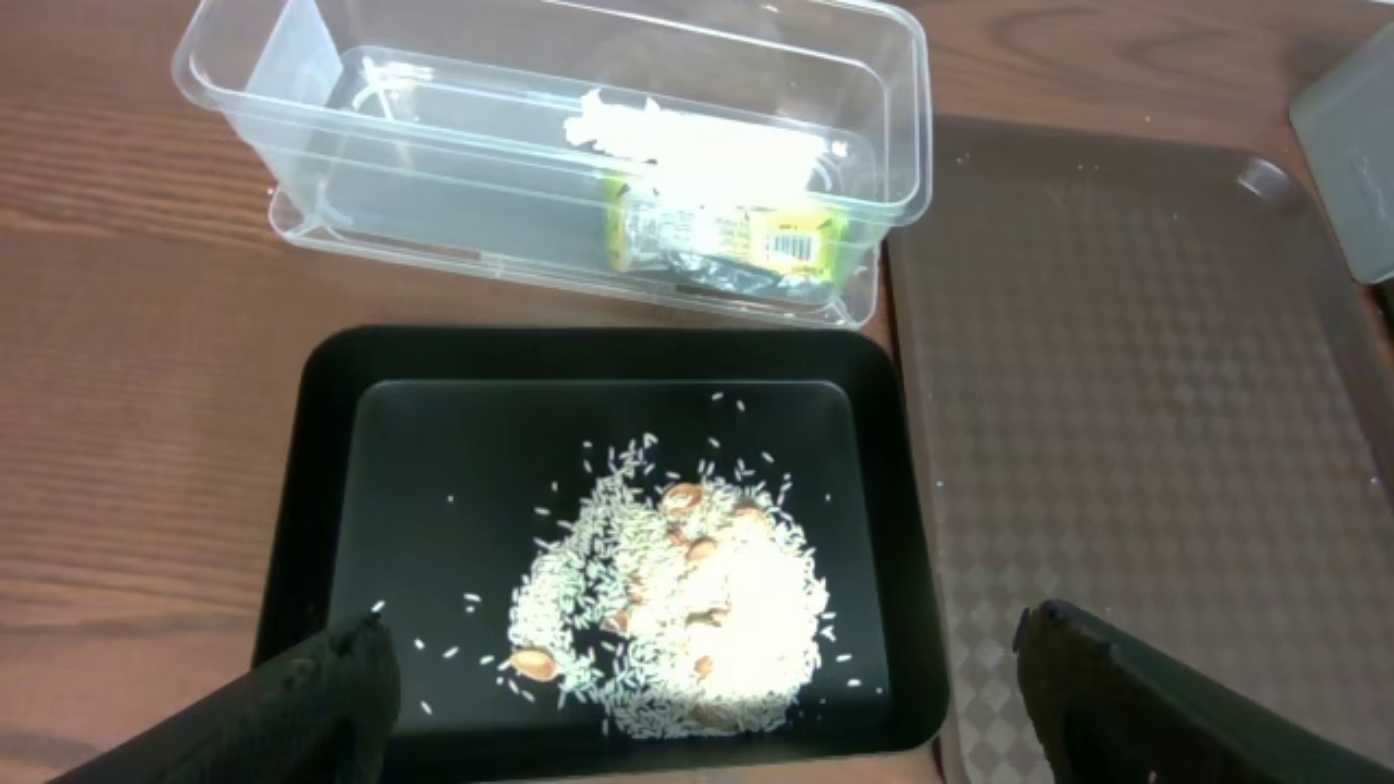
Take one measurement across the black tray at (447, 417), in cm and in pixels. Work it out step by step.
Real span ≈ 28.2 cm
Edges: (273, 554), (926, 554)
Span in pixels = 926 - 273 = 653 px
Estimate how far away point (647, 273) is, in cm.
37.8
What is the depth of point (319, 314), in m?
0.362
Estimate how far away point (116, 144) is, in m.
0.386
